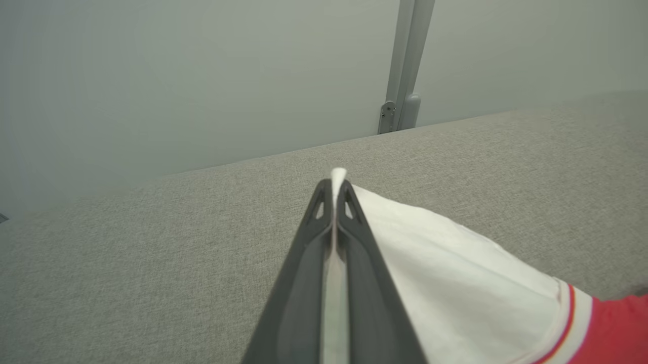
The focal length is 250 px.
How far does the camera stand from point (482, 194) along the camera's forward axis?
222mm

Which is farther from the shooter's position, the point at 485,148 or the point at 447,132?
the point at 447,132

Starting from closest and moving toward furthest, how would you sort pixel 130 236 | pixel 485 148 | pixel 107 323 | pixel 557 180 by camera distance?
pixel 107 323 < pixel 130 236 < pixel 557 180 < pixel 485 148

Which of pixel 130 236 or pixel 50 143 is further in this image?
pixel 50 143

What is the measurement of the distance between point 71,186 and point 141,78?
34.4cm

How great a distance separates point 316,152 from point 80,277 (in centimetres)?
23.5

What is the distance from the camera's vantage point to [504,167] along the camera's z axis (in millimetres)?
247

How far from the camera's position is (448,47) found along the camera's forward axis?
1.707ft

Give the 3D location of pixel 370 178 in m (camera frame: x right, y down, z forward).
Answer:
(0.047, 0.005, 0.245)

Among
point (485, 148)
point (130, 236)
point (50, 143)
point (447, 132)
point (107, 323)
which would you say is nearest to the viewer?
point (107, 323)

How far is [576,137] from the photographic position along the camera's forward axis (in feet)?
0.928

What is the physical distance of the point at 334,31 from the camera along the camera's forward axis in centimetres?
44.5

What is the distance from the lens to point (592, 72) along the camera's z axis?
650mm

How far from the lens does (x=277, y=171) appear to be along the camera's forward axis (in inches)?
10.42

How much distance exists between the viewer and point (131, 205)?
0.779 feet

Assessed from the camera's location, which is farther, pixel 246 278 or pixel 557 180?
pixel 557 180

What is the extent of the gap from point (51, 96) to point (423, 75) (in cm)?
72.9

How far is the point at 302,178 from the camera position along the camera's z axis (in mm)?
251

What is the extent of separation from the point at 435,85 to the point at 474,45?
4.33 inches

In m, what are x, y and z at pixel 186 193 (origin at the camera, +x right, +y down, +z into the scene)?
(-0.137, 0.020, 0.245)

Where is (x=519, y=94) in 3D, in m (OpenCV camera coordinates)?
(0.537, -0.216, 0.657)

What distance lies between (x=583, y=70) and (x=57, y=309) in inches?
43.46

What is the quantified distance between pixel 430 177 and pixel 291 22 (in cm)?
35.8
